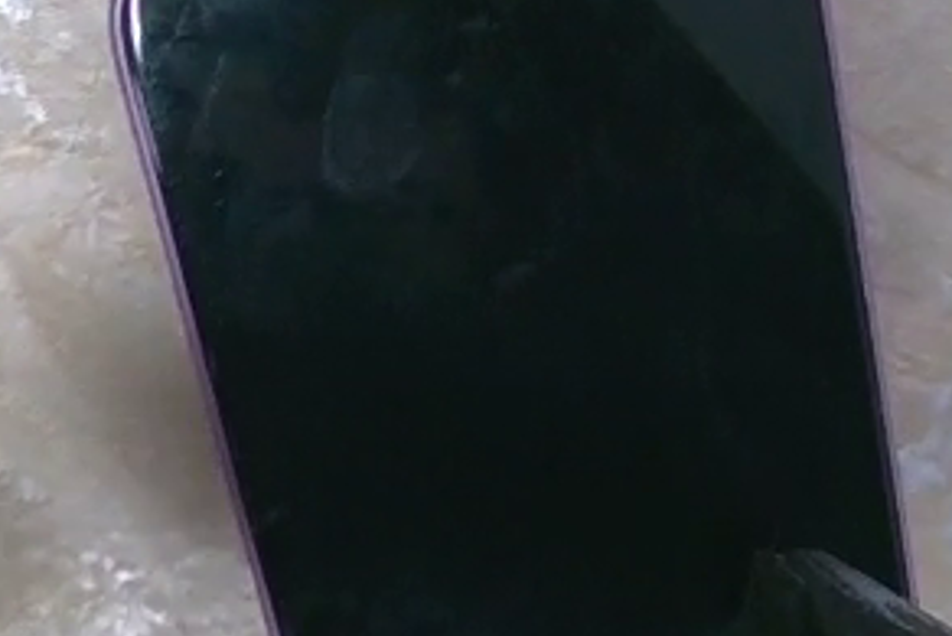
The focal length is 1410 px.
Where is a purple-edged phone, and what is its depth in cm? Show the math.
Location: (484, 60)
Endpoints: (249, 539), (879, 398)
Size in pixels = sqrt((879 - 249)^2 + (539 - 398)^2) = 646 px
Physical size ≈ 7.3 cm
Distance from the camera = focal length * physical size / size in pixels = 1410 * 7.3 / 646 = 15.9 cm
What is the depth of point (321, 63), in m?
0.144
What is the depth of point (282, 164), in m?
0.147
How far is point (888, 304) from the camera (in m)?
0.156
